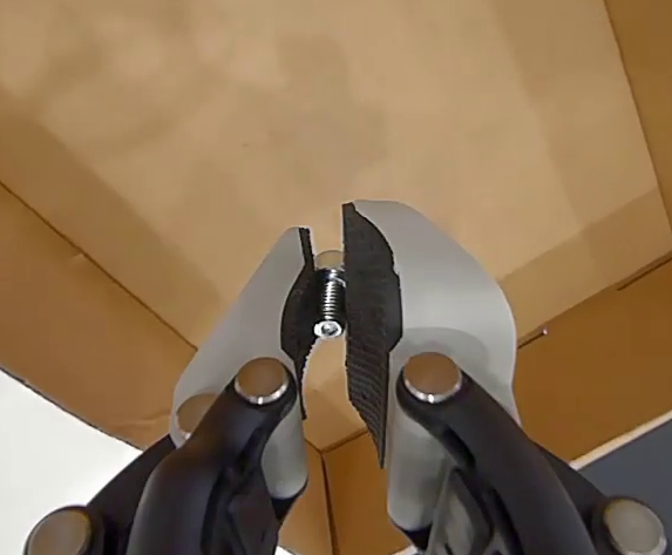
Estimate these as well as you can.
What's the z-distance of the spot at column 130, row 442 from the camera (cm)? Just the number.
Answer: 18.0
